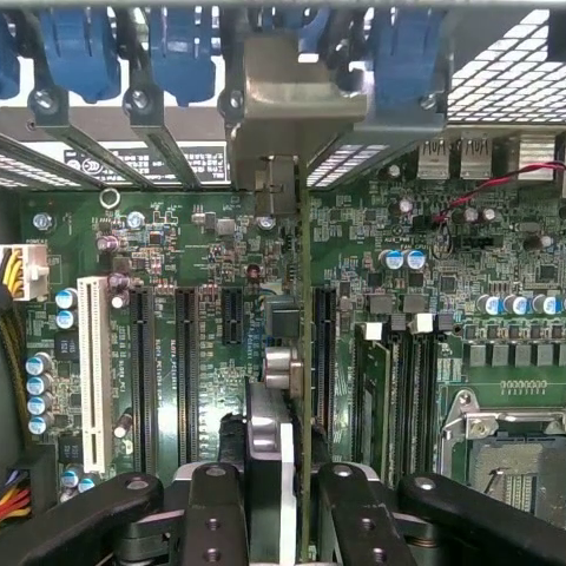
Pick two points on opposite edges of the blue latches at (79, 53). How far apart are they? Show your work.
Real size ≈ 1.3 cm
Endpoints: (47, 62), (114, 44)
Apparent size = √((114 − 47)² + (62 − 44)²) = 69 px
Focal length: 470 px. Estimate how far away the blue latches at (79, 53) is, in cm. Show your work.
Depth = focal length × real size / apparent size = 470 × 1.3 / 69 = 8.9 cm
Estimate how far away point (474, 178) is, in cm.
19.1
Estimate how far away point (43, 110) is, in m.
0.098
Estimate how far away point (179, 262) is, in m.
0.209
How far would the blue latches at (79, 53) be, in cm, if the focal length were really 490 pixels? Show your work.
Depth = focal length × real size / apparent size = 490 × 1.3 / 69 = 9.2 cm
